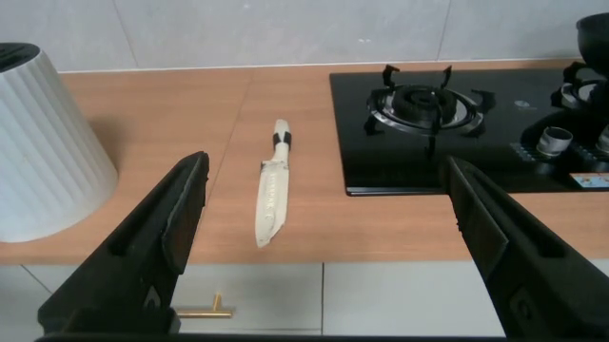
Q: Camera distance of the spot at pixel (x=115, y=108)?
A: roughly 60.6 centimeters
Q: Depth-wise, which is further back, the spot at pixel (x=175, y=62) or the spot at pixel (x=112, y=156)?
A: the spot at pixel (x=175, y=62)
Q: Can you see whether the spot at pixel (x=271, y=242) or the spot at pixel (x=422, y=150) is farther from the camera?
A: the spot at pixel (x=422, y=150)
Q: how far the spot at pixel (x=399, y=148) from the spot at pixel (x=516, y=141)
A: roughly 20.6 centimeters
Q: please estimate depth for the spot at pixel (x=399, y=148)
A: roughly 50.1 centimeters
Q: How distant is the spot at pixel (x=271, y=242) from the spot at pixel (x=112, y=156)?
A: roughly 31.5 centimeters
